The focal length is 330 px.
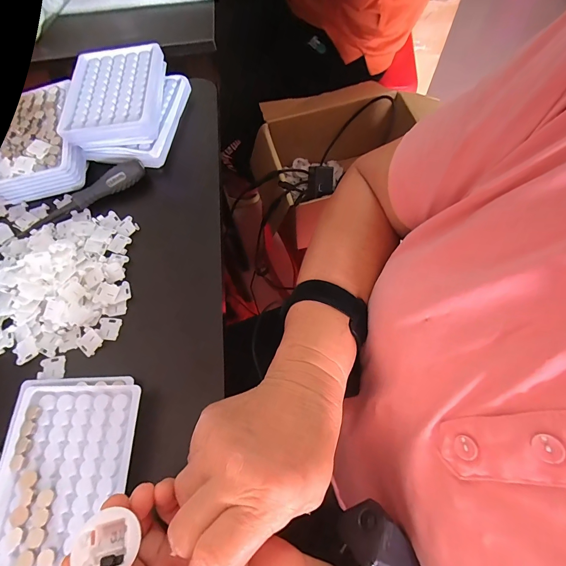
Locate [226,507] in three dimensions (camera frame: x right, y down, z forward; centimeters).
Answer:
(-2.9, 11.4, 16.6)

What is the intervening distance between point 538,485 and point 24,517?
0.32 m

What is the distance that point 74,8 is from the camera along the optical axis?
497mm

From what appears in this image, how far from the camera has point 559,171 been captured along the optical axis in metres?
0.16

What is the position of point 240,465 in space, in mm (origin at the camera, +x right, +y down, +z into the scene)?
(-22, 94, 168)

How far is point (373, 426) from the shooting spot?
24.3cm

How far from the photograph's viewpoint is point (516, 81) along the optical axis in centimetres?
18.6

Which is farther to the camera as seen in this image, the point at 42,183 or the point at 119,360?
the point at 42,183

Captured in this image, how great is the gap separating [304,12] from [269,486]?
0.82 meters

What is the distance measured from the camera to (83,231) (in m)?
0.34

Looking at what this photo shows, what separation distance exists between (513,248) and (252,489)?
182 mm

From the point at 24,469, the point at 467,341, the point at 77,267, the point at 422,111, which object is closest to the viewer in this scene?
the point at 467,341

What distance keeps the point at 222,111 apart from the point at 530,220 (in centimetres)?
93.9

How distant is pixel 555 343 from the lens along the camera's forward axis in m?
0.15

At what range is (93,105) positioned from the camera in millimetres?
354

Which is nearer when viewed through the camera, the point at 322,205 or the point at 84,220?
the point at 84,220

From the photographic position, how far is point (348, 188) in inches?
12.54

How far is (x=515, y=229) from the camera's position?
0.17 metres

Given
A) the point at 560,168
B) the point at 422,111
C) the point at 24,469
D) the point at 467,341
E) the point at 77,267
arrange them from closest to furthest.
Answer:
the point at 560,168
the point at 467,341
the point at 24,469
the point at 77,267
the point at 422,111

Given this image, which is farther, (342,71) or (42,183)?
(342,71)

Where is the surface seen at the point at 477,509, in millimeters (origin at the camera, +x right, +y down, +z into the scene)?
(105, 122, 176)

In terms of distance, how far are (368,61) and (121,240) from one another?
67.2 cm

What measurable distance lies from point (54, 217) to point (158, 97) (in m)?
0.17
